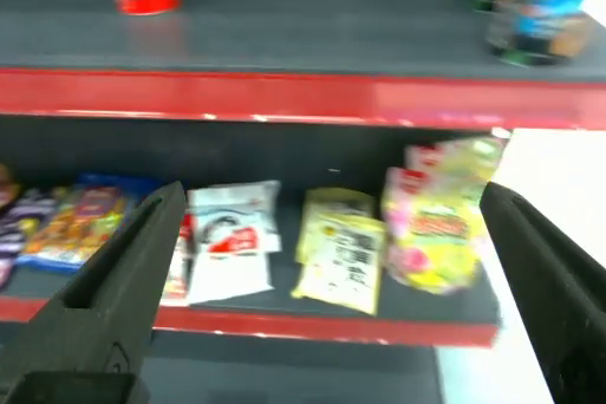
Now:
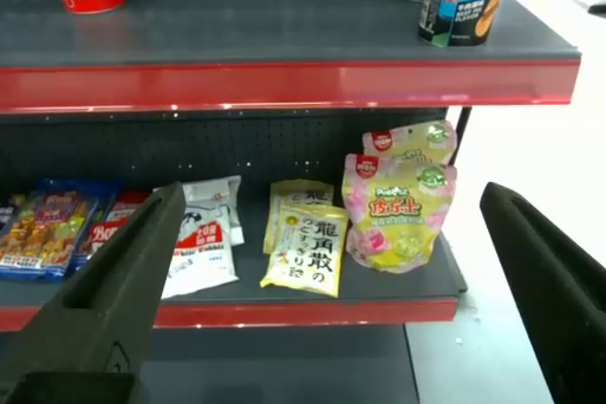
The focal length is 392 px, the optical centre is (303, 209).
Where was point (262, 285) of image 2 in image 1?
[295, 296]
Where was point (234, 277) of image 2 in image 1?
[270, 285]
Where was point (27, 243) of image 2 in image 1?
[66, 237]
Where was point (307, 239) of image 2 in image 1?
[343, 251]
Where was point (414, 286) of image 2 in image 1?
[453, 309]
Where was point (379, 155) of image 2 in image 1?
[425, 170]
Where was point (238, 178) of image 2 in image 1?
[275, 184]
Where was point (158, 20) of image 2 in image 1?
[208, 24]
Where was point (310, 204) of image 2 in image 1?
[347, 215]
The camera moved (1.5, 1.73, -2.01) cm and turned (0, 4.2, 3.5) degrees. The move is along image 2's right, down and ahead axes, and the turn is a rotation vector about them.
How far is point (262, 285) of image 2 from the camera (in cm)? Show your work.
Same point in image 1: (295, 296)
Lens distortion: small
With the camera's turn undone = (295, 296) rotated by (0, -4.2, -3.5) degrees = (272, 298)
Shift in y = 298 - 285 = 13 px
Pixels from centre = 298 - 209 = 89 px
Depth = (focal length * move down - pixels from centre * move ahead) / shift = (392 * 1.73 - 89 * (-2.01)) / 13 = (678.16 - (-178.89)) / 13 = 857.05 / 13 = 65.9 cm
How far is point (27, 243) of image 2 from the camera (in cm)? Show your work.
Same point in image 1: (66, 237)
Lens distortion: small
With the camera's turn undone = (66, 237) rotated by (0, -4.2, -3.5) degrees = (27, 254)
Shift in y = 254 - 243 = 11 px
Pixels from centre = 254 - 209 = 45 px
Depth = (focal length * move down - pixels from centre * move ahead) / shift = (392 * 1.73 - 45 * (-2.01)) / 11 = (678.16 - (-90.45)) / 11 = 768.61 / 11 = 69.9 cm
